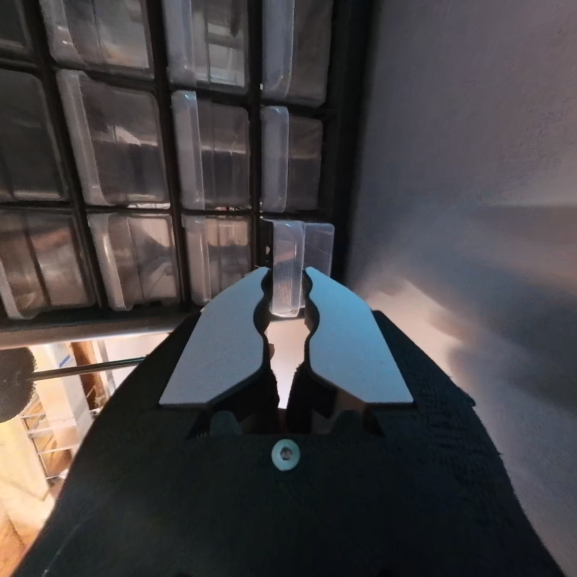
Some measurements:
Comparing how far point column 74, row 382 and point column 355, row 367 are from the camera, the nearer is point column 355, row 367.
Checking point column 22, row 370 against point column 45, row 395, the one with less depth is point column 22, row 370.
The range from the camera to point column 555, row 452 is 2.7 in.
